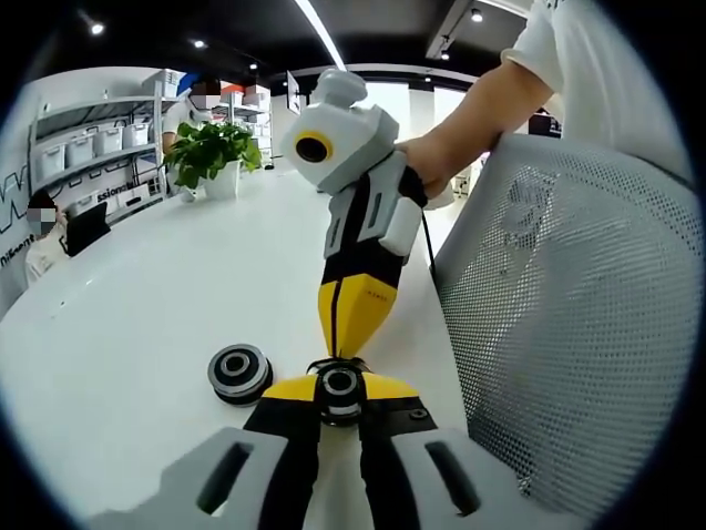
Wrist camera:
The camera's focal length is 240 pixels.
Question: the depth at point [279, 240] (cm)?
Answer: 35.5 centimeters

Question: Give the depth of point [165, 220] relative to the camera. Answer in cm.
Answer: 53.3 centimeters

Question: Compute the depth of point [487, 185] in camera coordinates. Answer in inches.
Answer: 8.6 inches

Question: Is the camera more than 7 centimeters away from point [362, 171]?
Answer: yes

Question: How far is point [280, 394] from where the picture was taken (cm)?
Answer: 8.3 centimeters

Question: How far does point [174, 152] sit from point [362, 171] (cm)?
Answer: 77.5 centimeters

